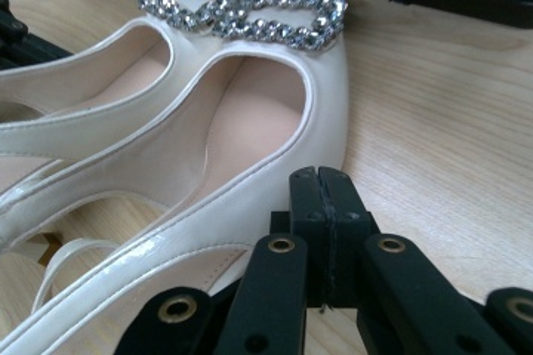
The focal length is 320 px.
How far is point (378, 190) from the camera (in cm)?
14.3
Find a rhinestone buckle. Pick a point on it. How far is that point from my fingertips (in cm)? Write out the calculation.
Where the fingertips would meet: at (316, 196), depth ≈ 11.2 cm
Rhinestone buckle: at (245, 18), depth ≈ 15.4 cm
Ahead = object depth - fingertip depth = 15.4 - 11.2 = 4.2 cm
Right of the fingertips ≈ -3.1 cm
Down from the fingertips ≈ -8.3 cm
Distance = sqrt(ahead^2 + right^2 + down^2) = sqrt(4.2^2 + (-3.1)^2 + (-8.3)^2) = 9.8 cm
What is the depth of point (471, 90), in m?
0.145
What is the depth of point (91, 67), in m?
0.185
